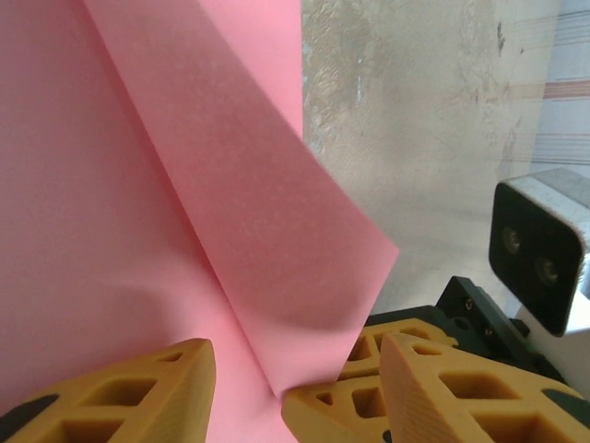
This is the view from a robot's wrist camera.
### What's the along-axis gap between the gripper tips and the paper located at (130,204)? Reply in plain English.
Still 0.8 cm.

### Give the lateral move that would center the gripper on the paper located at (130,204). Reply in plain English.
It's 3.9 cm to the left.

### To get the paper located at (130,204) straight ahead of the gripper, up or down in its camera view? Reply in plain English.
Head up to aim at the paper located at (130,204).

